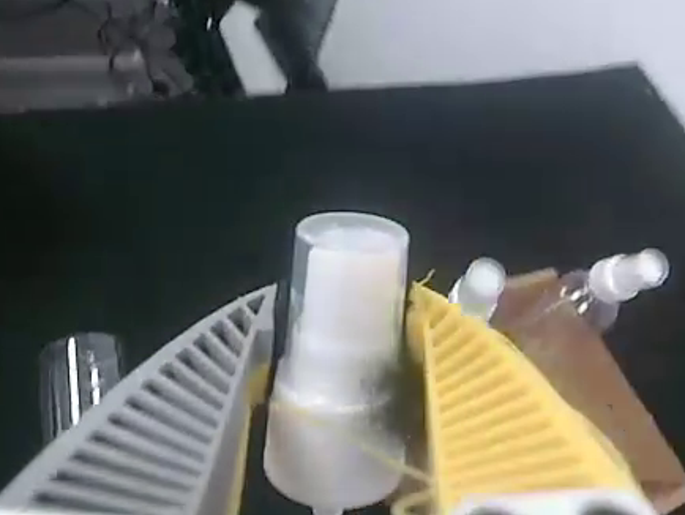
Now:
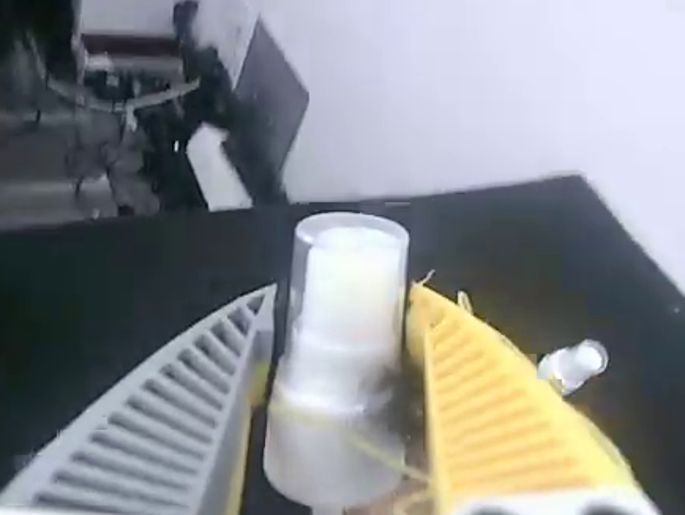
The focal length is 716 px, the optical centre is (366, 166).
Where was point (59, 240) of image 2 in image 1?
[85, 126]
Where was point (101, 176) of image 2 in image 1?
[135, 51]
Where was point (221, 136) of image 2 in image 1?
[255, 14]
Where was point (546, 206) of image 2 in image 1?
[599, 99]
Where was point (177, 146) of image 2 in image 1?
[210, 23]
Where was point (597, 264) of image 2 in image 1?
[650, 162]
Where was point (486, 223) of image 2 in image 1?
[534, 117]
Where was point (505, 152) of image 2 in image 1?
[556, 39]
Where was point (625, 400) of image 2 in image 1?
[672, 305]
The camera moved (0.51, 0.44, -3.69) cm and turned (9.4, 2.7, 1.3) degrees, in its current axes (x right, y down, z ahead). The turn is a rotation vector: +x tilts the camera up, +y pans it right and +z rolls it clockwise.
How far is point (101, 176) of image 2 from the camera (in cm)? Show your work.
In image 1: (135, 51)
Lens distortion: small
Without the rotation = (135, 51) rotated by (-9.4, -2.7, -1.3) degrees = (99, 174)
Shift in x = 99 - 101 = -2 px, too small to triangulate
Estimated depth ≈ 167.6 cm
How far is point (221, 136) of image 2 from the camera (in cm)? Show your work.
In image 1: (255, 14)
Lens distortion: small
Without the rotation = (255, 14) rotated by (-9.4, -2.7, -1.3) degrees = (221, 136)
Shift in x = 221 - 221 = 0 px, too small to triangulate
Estimated depth ≈ 162.2 cm
